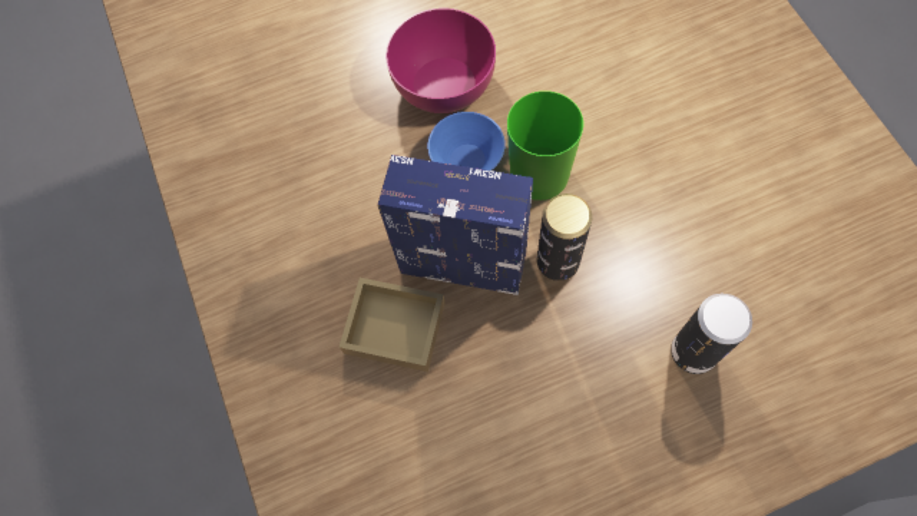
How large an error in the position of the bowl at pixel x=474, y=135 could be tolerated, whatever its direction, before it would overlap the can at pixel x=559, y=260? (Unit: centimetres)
10.6
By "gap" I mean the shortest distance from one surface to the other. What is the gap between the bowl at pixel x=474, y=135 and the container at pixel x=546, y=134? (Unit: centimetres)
0.7
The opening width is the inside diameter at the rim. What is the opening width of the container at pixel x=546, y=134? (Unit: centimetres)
8.5
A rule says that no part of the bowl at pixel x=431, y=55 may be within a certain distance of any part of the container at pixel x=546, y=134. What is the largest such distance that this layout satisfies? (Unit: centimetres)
7.7
